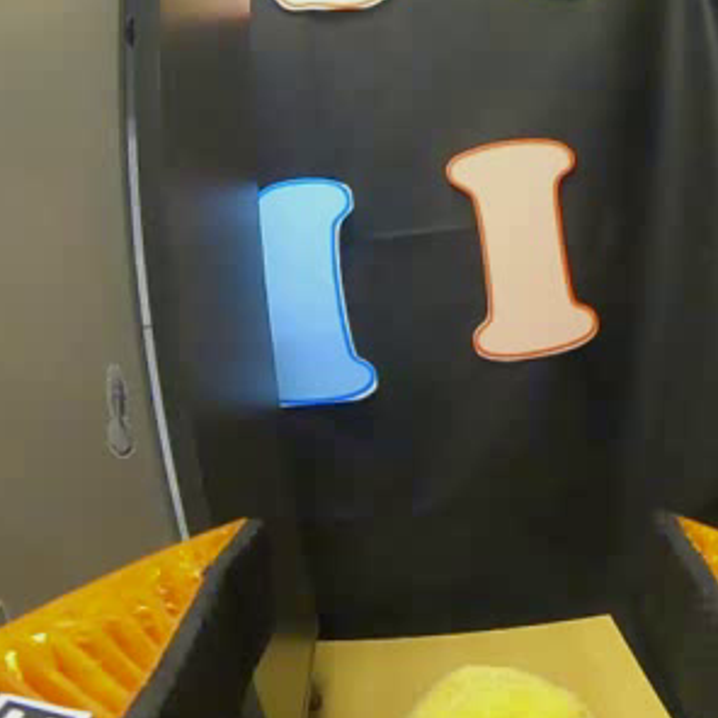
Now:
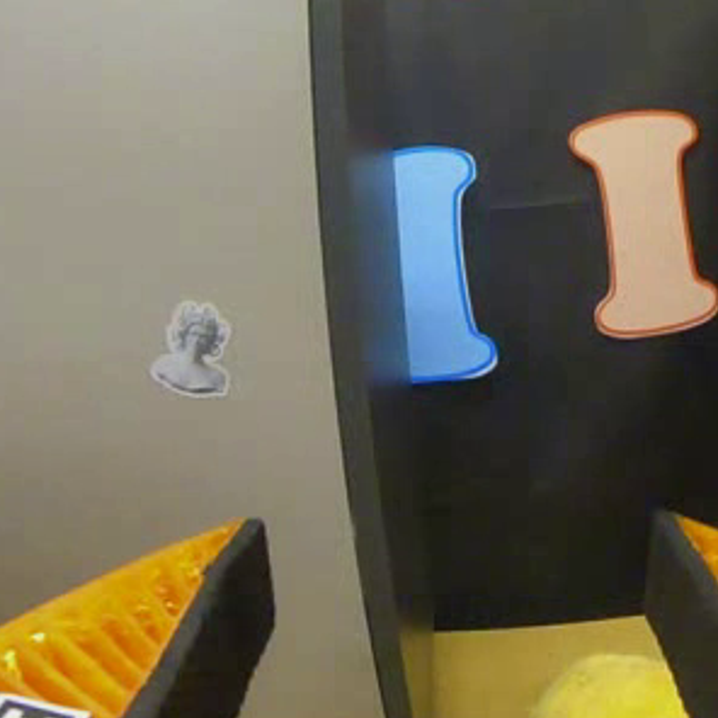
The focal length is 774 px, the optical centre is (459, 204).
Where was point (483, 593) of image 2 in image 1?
[362, 604]
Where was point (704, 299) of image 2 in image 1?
[583, 322]
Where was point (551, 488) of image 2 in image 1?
[437, 505]
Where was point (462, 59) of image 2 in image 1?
[340, 92]
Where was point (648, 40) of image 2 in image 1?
[529, 69]
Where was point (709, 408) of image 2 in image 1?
[593, 426]
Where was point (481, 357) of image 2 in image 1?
[360, 381]
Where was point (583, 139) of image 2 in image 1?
[460, 168]
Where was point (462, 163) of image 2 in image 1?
[339, 194]
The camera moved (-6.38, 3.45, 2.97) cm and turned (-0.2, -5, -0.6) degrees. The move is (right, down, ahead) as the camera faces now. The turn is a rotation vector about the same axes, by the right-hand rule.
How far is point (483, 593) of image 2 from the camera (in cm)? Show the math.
In image 1: (362, 604)
Lens distortion: too large to triangulate
Depth by eye ≈ 87.0 cm
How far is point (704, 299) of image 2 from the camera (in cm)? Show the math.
In image 1: (583, 322)
Lens distortion: too large to triangulate
Depth by eye ≈ 90.8 cm
